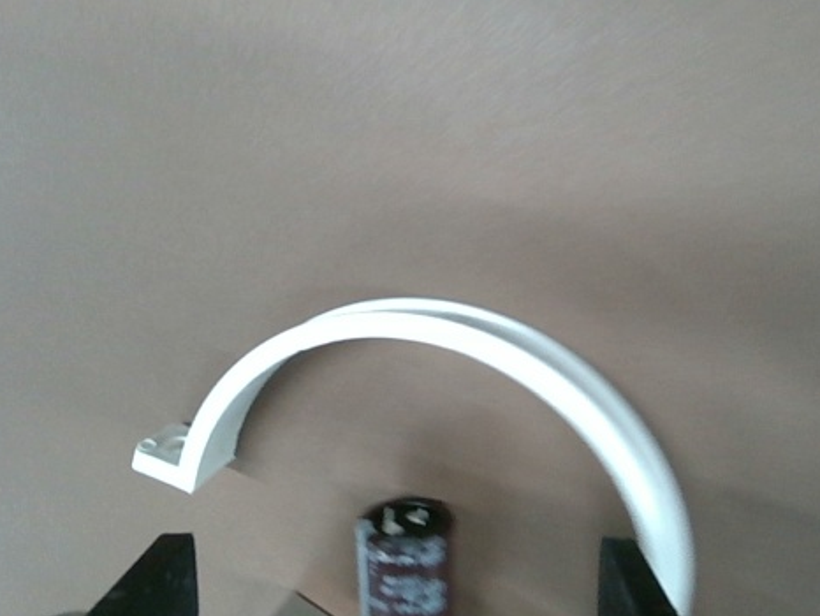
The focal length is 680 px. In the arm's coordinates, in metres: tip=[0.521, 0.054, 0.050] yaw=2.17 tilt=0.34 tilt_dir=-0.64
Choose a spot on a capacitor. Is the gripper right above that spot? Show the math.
Capacitor: pixel (409, 581)
Going straight down, the gripper lands at: (464, 476)
Error right in the image ≈ -0.011 m
Error up in the image ≈ -0.024 m
Image right, in the arm's axes = (cos(yaw), sin(yaw)) = (cos(2.17), sin(2.17)) = (-0.564, 0.826)
Image up, in the arm's axes = (-sin(yaw), cos(yaw)) = (-0.826, -0.564)
Move = error right · image right + error up · image up = -0.011 · (-0.564, 0.826) + (-0.024) · (-0.826, -0.564) = (0.026, 0.004) m
New position = tip + move = (0.521, 0.054) + (0.026, 0.004) = (0.547, 0.058) m
Distance to move = √(0.026² + 0.004²) = 0.026 m
Lined up (within 0.02 m)? 0.026 ≥ 0.02, so no
